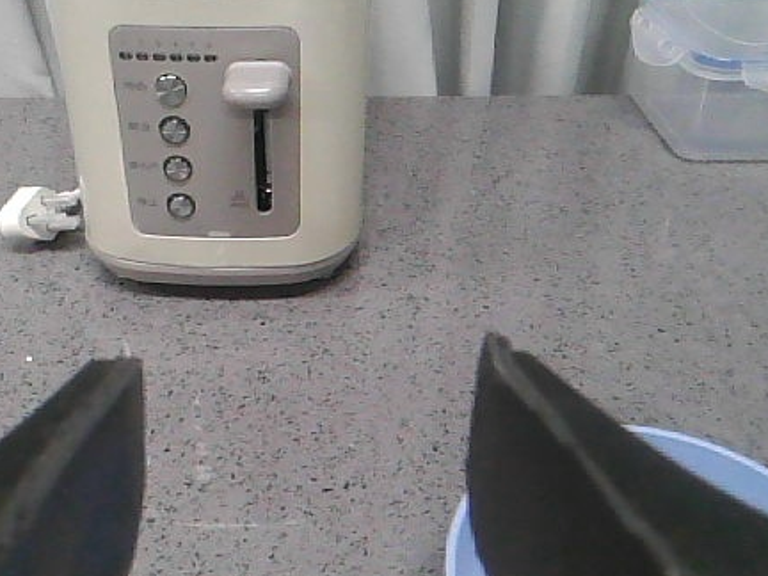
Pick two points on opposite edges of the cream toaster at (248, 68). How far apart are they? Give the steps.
Actual size ~ 14.1 cm
Endpoints: (61, 68), (367, 68)
Size in pixels = 367 - 61 = 306 px
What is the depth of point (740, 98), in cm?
55.1
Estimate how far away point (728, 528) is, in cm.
7.4
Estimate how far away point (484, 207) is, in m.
0.540
